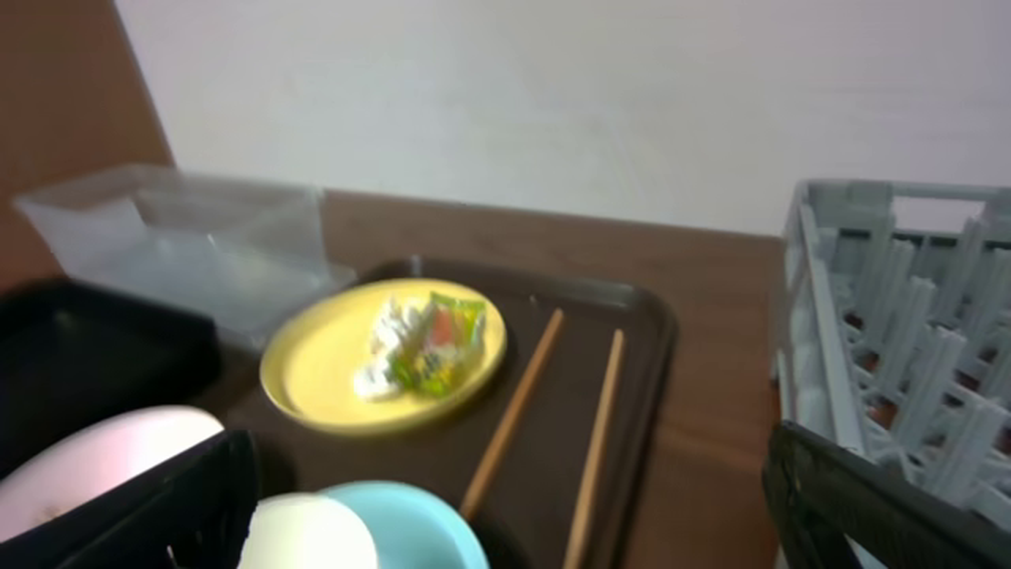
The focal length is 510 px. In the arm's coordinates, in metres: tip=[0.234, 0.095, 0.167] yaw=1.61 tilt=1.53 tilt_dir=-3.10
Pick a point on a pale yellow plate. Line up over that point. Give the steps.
Pale yellow plate: pixel (318, 350)
Spot straight below the gripper: below the image
Gap right in the image ≈ -0.170 m
Gap up in the image ≈ 0.282 m
Image right, in the arm's axes = (cos(yaw), sin(yaw)) = (cos(1.61), sin(1.61)) = (-0.039, 0.999)
Image up, in the arm's axes = (-sin(yaw), cos(yaw)) = (-0.999, -0.039)
Move = gap right × image right + gap up × image up = -0.170 × (-0.039, 0.999) + 0.282 × (-0.999, -0.039) = (-0.275, -0.181) m
New position = tip + move = (0.234, 0.095) + (-0.275, -0.181) = (-0.041, -0.086) m
Length of the move = √((-0.275)² + (-0.181)²) = 0.329 m
Lined up before the move (within 0.02 m)? 0.329 ≥ 0.02, so no
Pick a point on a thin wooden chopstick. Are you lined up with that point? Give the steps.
Thin wooden chopstick: pixel (517, 403)
Spot straight below the gripper: below the image
Gap right in the image ≈ -0.008 m
Gap up in the image ≈ 0.207 m
Image right, in the arm's axes = (cos(yaw), sin(yaw)) = (cos(1.61), sin(1.61)) = (-0.039, 0.999)
Image up, in the arm's axes = (-sin(yaw), cos(yaw)) = (-0.999, -0.039)
Move = gap right × image right + gap up × image up = -0.008 × (-0.039, 0.999) + 0.207 × (-0.999, -0.039) = (-0.206, -0.016) m
New position = tip + move = (0.234, 0.095) + (-0.206, -0.016) = (0.028, 0.079) m
Length of the move = √((-0.206)² + (-0.016)²) = 0.207 m
Lined up (within 0.02 m)? 0.207 ≥ 0.02, so no
